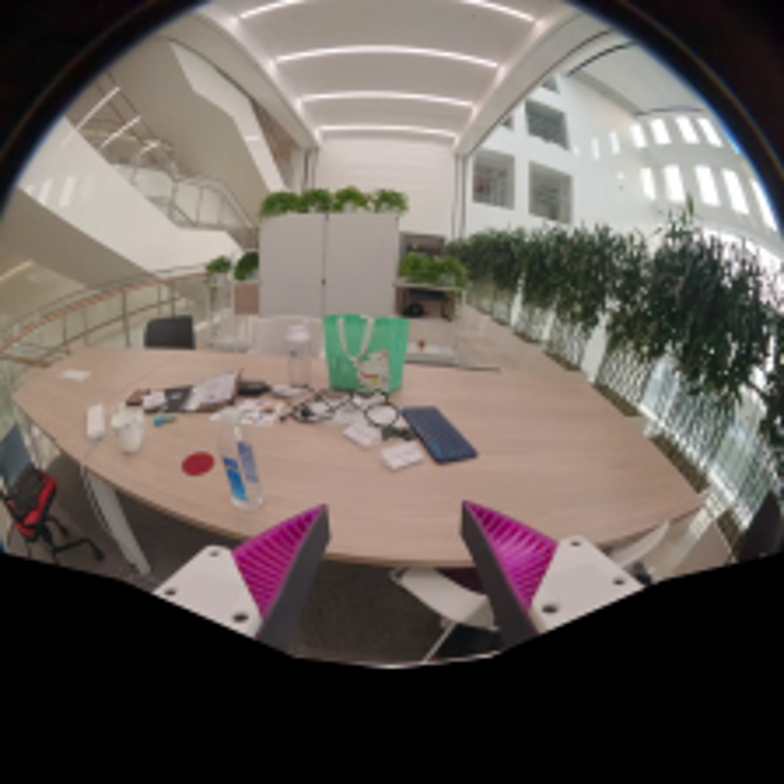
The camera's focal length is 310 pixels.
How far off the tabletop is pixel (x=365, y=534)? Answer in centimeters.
0.0
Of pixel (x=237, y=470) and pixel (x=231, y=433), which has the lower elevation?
pixel (x=237, y=470)
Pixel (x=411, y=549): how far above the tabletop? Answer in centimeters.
0.0
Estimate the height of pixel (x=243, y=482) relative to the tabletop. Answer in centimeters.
8.3
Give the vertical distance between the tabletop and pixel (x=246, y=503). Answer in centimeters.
2.8
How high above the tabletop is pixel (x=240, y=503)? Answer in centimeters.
2.5
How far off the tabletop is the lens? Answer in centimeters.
45.1
